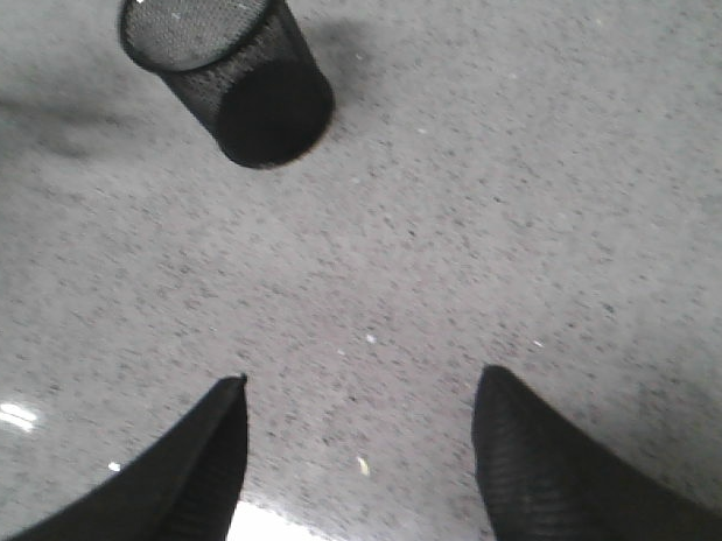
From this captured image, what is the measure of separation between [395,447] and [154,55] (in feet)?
0.773

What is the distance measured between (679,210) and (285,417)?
0.737 ft

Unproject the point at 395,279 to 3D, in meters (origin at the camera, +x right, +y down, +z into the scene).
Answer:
(0.019, 0.005, 0.311)

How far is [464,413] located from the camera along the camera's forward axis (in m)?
0.277

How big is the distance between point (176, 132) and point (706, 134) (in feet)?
1.052

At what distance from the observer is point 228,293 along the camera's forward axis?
33.5 cm

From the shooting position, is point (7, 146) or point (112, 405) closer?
point (112, 405)

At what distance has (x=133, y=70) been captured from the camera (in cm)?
42.7

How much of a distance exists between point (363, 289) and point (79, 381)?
0.176 meters

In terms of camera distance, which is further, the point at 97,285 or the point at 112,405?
the point at 97,285

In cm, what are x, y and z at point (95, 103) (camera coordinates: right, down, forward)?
(-19.7, -12.4, 42.4)

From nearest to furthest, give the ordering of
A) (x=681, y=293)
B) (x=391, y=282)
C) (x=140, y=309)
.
(x=681, y=293), (x=391, y=282), (x=140, y=309)

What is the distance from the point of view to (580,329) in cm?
27.7

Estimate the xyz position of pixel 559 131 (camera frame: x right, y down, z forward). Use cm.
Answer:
(11.1, -7.8, 31.9)

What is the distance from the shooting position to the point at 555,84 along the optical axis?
33.0 centimetres

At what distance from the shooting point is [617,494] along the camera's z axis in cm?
7.0

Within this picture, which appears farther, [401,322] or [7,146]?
[7,146]

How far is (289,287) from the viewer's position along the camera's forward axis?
1.069ft

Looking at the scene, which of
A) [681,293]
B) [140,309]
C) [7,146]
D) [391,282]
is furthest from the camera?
[7,146]

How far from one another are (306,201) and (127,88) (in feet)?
0.601

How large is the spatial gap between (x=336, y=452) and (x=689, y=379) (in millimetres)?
166

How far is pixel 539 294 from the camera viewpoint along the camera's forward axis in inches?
11.33

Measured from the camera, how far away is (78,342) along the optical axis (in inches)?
13.76
